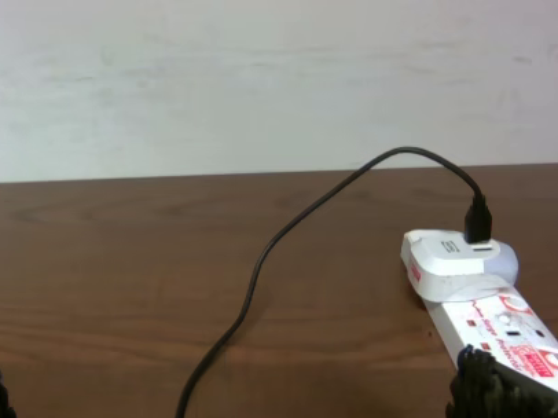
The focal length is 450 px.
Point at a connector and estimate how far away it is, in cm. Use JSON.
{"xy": [478, 217], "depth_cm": 31.7}
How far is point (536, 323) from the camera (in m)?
0.306
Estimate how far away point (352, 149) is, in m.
0.595
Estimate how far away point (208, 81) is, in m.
0.566
